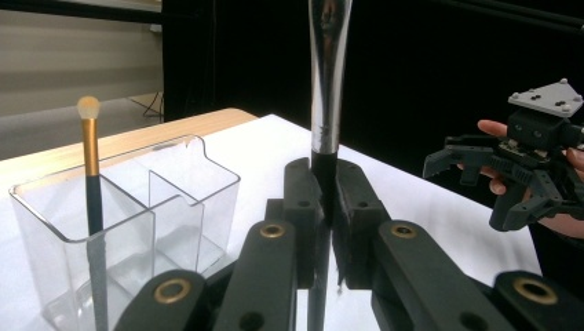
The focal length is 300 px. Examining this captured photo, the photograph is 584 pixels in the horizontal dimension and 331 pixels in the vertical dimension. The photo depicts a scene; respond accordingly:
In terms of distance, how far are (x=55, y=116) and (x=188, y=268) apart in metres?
1.832

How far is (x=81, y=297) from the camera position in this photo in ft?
0.518

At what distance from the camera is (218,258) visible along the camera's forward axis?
0.887ft

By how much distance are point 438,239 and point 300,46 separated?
3.300 feet

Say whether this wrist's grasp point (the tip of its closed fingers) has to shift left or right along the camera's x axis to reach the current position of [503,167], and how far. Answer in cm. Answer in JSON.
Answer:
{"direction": "right", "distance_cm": 21.8}

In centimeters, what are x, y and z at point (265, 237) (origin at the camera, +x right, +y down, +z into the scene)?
(-0.6, 1.7, 6.8)

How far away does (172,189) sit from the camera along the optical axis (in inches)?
8.98

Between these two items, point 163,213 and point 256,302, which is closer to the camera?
point 256,302

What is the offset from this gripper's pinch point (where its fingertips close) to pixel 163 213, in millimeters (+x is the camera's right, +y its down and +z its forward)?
(-86, 21, 64)

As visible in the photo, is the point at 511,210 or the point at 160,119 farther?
the point at 160,119

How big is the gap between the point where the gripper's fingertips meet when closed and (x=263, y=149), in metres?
0.383

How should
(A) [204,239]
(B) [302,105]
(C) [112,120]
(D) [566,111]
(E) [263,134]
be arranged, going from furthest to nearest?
(C) [112,120], (B) [302,105], (E) [263,134], (D) [566,111], (A) [204,239]

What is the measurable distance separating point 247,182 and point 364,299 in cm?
20.2

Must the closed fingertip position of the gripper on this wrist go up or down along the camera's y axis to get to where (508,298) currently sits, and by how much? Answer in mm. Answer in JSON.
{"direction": "down", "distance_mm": 16}

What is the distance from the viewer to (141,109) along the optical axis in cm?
196.9

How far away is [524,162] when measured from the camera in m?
0.305

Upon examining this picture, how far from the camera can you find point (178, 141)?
0.247 metres

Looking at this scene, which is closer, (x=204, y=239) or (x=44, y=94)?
(x=204, y=239)

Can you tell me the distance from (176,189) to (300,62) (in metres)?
1.089

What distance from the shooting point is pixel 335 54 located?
0.241 feet

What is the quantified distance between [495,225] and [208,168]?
1.086ft

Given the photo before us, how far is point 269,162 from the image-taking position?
459 millimetres

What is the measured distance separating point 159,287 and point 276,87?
131.0 centimetres

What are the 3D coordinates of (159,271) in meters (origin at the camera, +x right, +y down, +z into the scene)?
(-0.090, 0.071, 0.200)

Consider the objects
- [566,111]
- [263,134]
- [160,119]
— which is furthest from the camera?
[160,119]

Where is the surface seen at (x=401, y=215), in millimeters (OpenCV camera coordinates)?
(151, 69, 413)

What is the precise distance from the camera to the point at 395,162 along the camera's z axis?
114.1 cm
